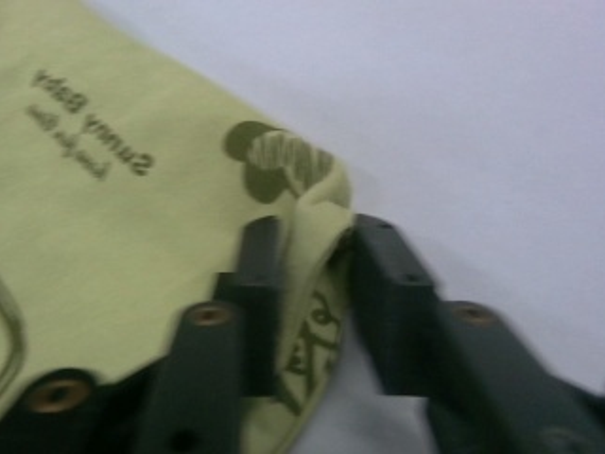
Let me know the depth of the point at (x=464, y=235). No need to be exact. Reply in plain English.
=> It's about 12 cm away.
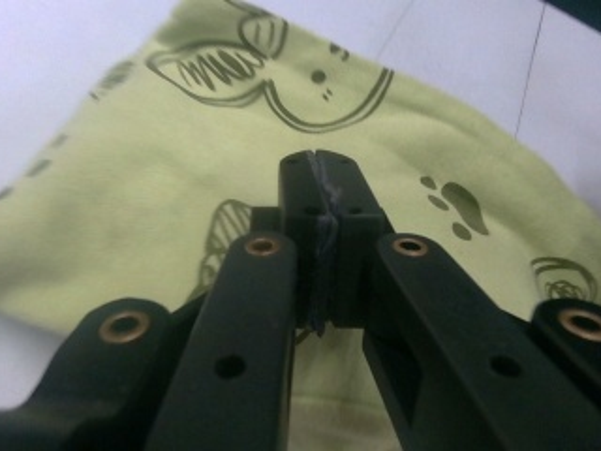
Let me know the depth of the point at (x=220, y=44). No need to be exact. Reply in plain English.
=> It's about 15 cm away.
